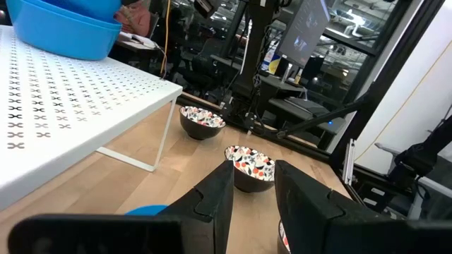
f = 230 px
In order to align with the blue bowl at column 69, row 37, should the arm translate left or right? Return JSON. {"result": "left"}
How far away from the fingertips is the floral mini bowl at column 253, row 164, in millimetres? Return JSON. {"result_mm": 394}
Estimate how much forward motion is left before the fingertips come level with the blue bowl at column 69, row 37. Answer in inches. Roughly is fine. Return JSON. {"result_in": 6}
